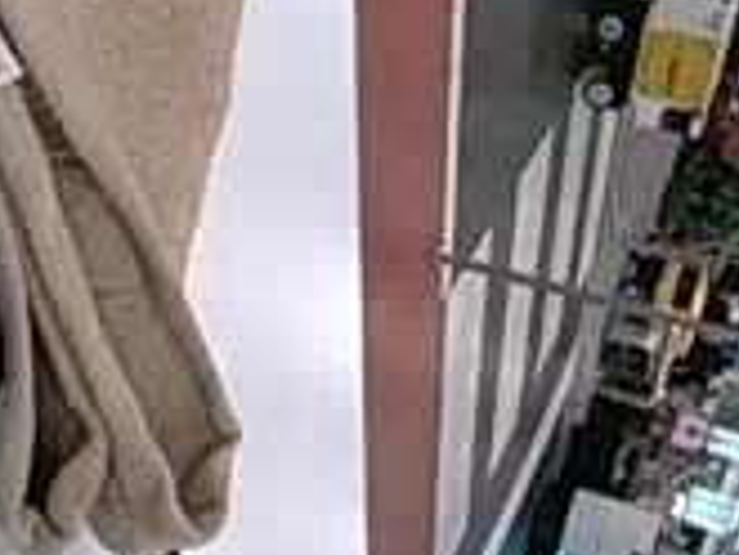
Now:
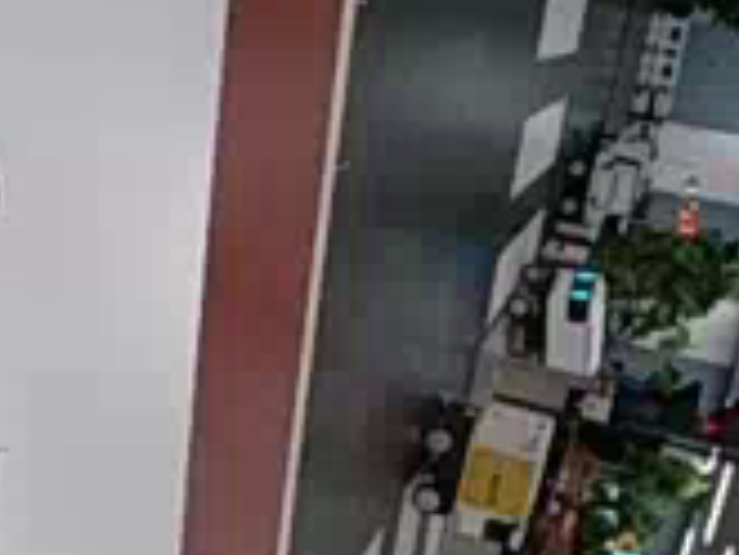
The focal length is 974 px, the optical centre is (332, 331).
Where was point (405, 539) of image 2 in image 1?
[577, 136]
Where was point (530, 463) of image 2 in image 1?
[713, 43]
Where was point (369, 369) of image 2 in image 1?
out of view
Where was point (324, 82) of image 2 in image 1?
out of view
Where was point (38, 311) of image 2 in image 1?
out of view
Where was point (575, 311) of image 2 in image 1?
out of view
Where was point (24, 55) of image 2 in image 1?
out of view
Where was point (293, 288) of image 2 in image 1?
out of view
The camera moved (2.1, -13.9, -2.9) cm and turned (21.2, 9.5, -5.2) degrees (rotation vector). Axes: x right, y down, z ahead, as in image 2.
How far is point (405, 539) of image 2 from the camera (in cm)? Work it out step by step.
In image 1: (577, 136)
Lens distortion: small
Corrected for the turn = (577, 136) rotated by (-21.2, -9.5, 5.2) degrees = (409, 517)
Disparity in y = 517 − 539 = -22 px
Pixels from centre = 517 − 331 = 186 px
Depth = (focal length × move down − pixels from centre × move ahead) ÷ disparity = (974 × (-13.9) − 186 × (-2.9)) ÷ (-22) = (-13538.6 − (-539.4)) ÷ (-22) = -12999.2 ÷ (-22) = 590.9 cm
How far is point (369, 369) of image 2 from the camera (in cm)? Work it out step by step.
In image 1: out of view, so can't triangulate
Estimated depth ≈ 425.1 cm
